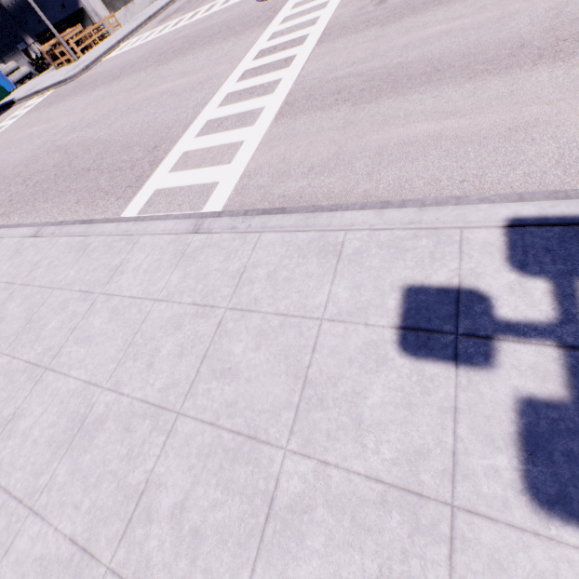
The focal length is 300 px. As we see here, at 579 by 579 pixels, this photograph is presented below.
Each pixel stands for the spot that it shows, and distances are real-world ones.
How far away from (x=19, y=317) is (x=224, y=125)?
19.8 feet

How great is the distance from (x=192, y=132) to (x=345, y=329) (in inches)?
299

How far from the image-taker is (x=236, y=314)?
3572 mm

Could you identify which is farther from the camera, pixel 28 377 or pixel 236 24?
pixel 236 24

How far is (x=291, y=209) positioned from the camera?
4.62 m

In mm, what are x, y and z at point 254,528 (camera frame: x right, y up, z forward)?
(-267, -1837, 2315)

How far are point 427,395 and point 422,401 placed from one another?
70 millimetres

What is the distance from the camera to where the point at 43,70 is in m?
32.0

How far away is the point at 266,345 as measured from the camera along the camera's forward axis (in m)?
3.18

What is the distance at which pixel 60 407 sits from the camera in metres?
3.74

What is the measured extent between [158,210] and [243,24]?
12.2 meters

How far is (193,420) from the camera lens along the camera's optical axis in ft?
9.86

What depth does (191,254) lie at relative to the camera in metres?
4.55

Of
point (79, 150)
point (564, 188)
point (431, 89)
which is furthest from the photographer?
point (79, 150)

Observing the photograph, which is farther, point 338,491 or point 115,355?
point 115,355

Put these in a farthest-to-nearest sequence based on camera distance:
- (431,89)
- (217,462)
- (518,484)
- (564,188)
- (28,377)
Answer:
1. (431,89)
2. (28,377)
3. (564,188)
4. (217,462)
5. (518,484)

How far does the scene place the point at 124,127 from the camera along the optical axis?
10.5 meters

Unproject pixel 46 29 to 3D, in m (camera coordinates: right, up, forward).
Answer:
(-25.60, 27.40, 31.44)

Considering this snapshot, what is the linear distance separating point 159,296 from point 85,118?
46.3 feet

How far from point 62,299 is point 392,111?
6616mm

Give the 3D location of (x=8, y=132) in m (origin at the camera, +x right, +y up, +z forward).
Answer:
(-17.34, 9.71, 18.56)

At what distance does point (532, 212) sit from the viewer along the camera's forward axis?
9.58 ft

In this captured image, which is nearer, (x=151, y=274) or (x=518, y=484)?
(x=518, y=484)
